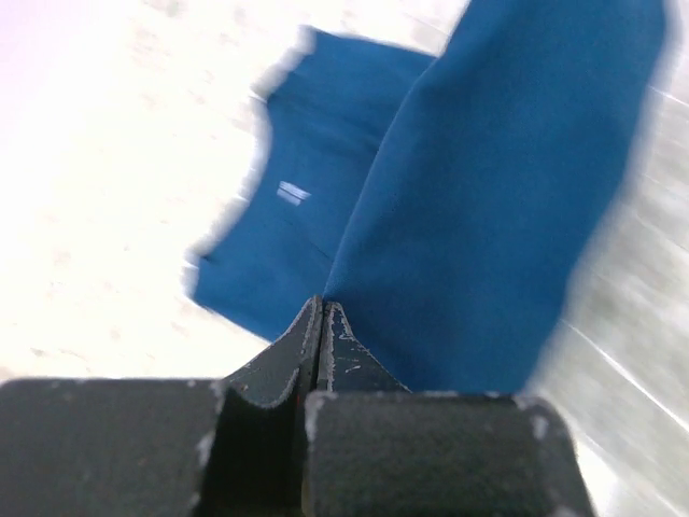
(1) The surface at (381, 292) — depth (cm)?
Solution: 16.2
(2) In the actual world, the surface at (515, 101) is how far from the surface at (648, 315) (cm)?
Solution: 15.7
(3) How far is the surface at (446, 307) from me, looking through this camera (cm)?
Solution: 17.5
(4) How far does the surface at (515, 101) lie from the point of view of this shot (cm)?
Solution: 18.0
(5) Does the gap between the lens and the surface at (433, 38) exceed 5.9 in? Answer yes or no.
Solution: Yes.
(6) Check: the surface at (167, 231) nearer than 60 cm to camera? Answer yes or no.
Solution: Yes.
